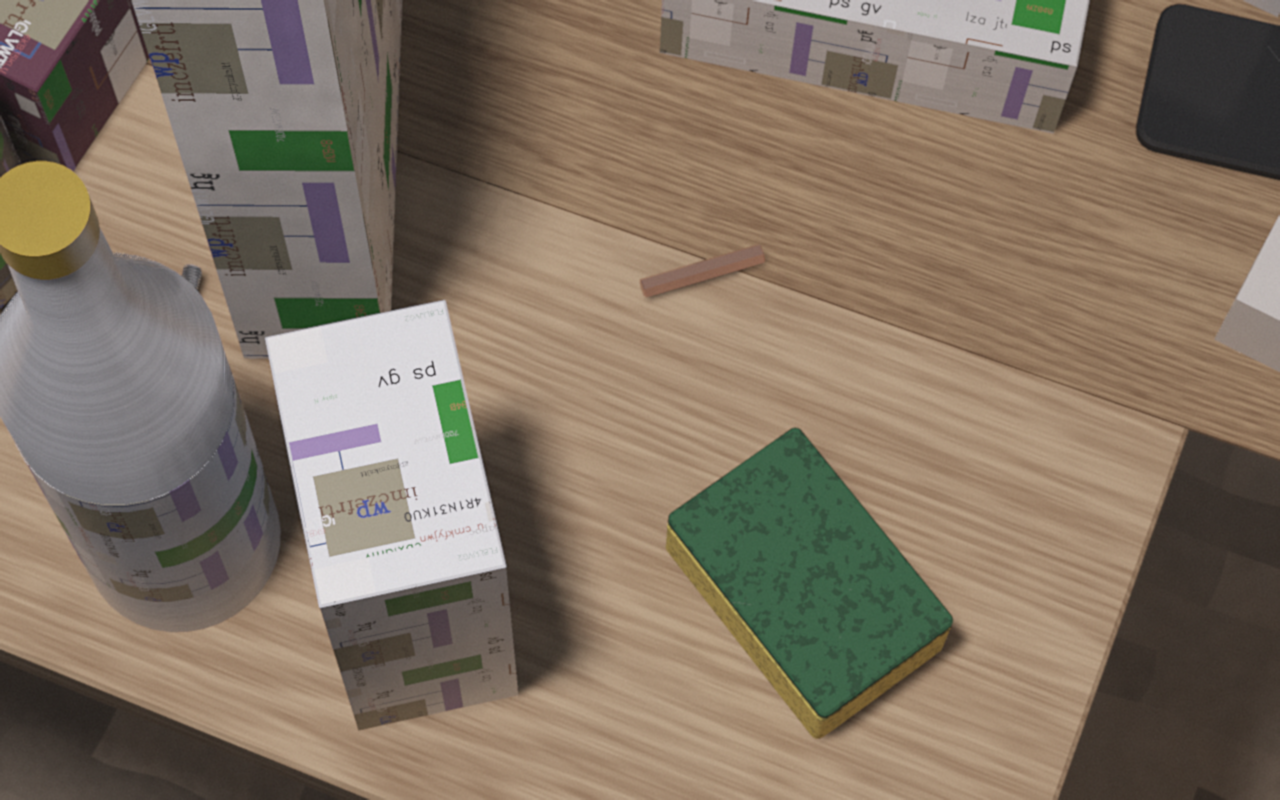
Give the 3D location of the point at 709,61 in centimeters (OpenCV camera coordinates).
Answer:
(2.9, -14.1, 114.8)

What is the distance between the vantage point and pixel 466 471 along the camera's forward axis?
2.999 ft

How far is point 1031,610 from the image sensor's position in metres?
1.069

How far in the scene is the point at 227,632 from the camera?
41.74 inches

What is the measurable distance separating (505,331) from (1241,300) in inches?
11.42

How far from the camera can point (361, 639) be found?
940 millimetres

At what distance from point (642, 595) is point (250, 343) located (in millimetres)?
183

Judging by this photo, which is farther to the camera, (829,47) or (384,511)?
(829,47)

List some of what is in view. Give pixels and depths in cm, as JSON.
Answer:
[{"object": "bottle", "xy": [128, 414], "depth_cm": 87.3}]

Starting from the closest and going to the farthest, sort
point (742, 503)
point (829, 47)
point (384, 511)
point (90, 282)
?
point (90, 282), point (384, 511), point (742, 503), point (829, 47)

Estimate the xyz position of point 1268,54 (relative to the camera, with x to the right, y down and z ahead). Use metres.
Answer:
(0.261, -0.144, 1.147)

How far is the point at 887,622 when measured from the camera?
1.027 m

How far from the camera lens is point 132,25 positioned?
1114 mm

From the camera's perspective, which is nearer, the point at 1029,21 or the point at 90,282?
the point at 90,282

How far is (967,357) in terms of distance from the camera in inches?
43.56

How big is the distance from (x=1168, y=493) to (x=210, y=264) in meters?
1.033

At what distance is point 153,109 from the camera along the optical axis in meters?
1.141

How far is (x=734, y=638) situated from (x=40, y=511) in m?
0.275
